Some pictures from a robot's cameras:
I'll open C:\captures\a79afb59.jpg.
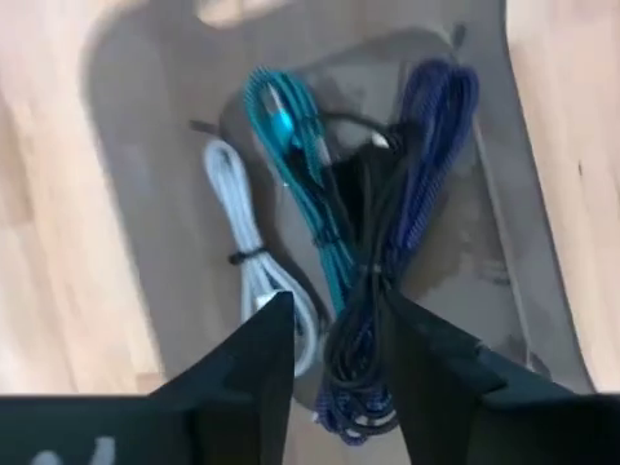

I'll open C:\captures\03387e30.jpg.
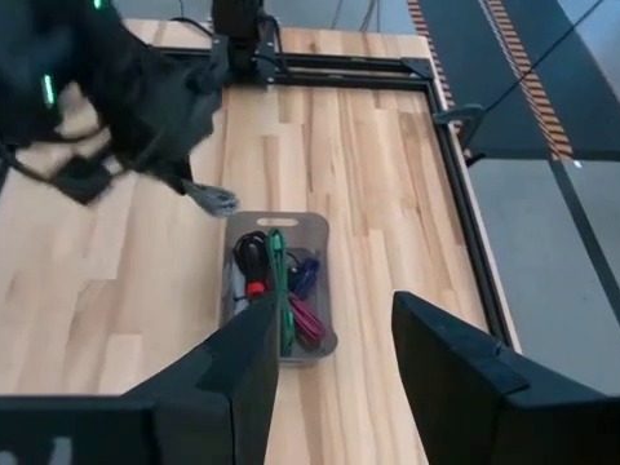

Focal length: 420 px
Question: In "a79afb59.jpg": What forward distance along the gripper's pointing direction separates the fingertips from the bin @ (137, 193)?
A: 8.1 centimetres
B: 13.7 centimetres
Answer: B

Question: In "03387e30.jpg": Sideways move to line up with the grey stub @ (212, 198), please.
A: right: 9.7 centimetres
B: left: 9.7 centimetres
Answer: B

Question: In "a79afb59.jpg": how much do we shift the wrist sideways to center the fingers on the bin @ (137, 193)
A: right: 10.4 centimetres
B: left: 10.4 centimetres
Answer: B

